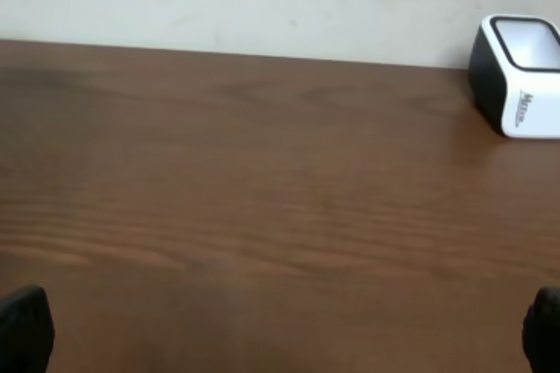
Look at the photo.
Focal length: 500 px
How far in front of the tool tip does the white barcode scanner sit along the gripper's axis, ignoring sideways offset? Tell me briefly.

366 mm ahead.

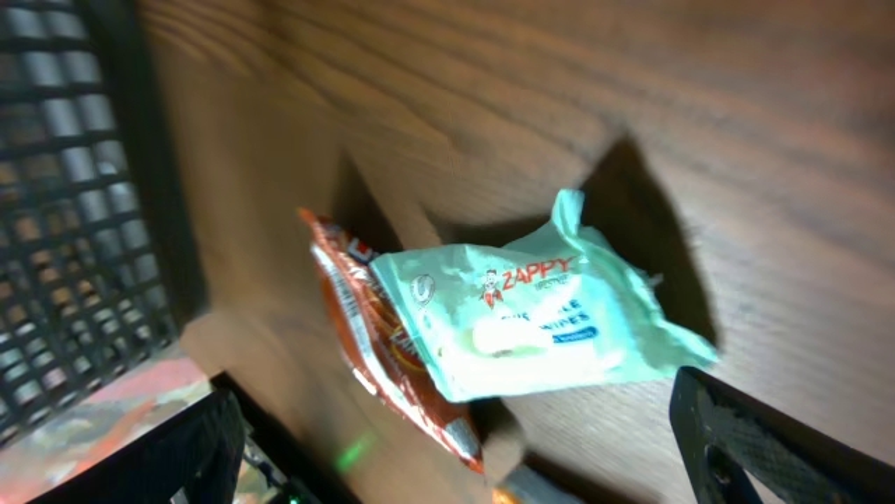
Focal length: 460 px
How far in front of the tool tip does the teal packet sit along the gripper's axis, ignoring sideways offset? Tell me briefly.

68 mm ahead.

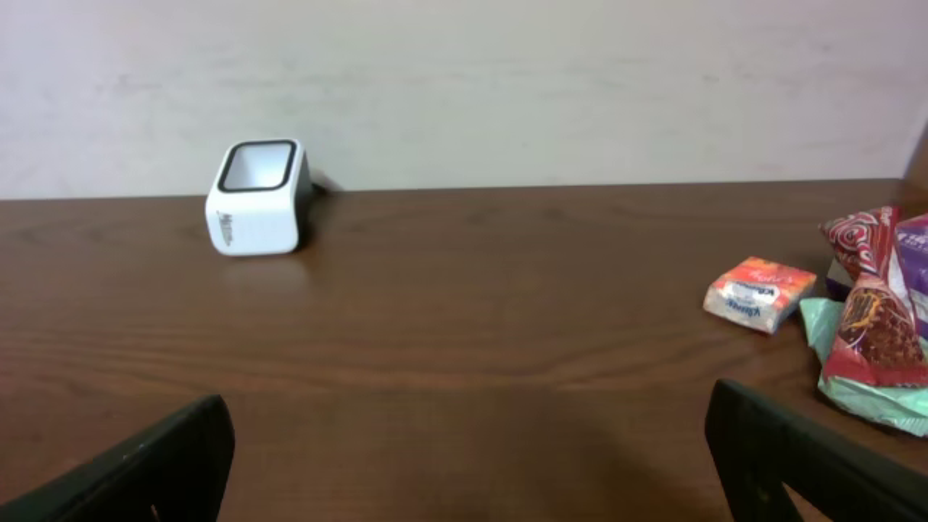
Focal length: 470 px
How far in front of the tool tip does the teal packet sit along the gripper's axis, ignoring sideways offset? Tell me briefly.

139 mm ahead.

